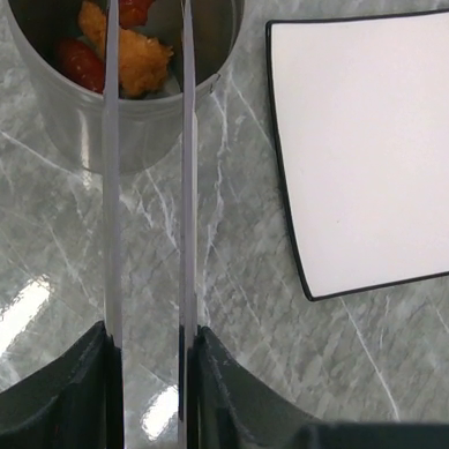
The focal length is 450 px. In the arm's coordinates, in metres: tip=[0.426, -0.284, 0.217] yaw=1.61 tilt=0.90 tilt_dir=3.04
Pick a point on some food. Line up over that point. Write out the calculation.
Food: at (135, 59)
Where the gripper would land: (121, 304)
Gap right in the picture ~ 0.005 m
Gap up in the picture ~ 0.166 m
Picture right, in the arm's axes = (cos(yaw), sin(yaw)) = (cos(1.61), sin(1.61)) = (-0.039, 0.999)
Picture up, in the arm's axes = (-sin(yaw), cos(yaw)) = (-0.999, -0.039)
Move = gap right * picture right + gap up * picture up = 0.005 * (-0.039, 0.999) + 0.166 * (-0.999, -0.039) = (-0.166, -0.001) m
New position = tip + move = (0.426, -0.284) + (-0.166, -0.001) = (0.260, -0.285) m
Distance to move = sqrt((-0.166)**2 + (-0.001)**2) = 0.166 m
Already lined up (within 0.02 m)? 0.166 >= 0.02, so no
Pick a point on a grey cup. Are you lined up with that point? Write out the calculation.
Grey cup: at (84, 116)
Where the gripper would land: (121, 304)
Gap right in the picture ~ -0.026 m
Gap up in the picture ~ 0.095 m
Picture right, in the arm's axes = (cos(yaw), sin(yaw)) = (cos(1.61), sin(1.61)) = (-0.039, 0.999)
Picture up, in the arm's axes = (-sin(yaw), cos(yaw)) = (-0.999, -0.039)
Move = gap right * picture right + gap up * picture up = -0.026 * (-0.039, 0.999) + 0.095 * (-0.999, -0.039) = (-0.094, -0.030) m
New position = tip + move = (0.426, -0.284) + (-0.094, -0.030) = (0.332, -0.314) m
Distance to move = sqrt((-0.094)**2 + (-0.030)**2) = 0.099 m
Lined up (within 0.02 m)? 0.099 >= 0.02, so no
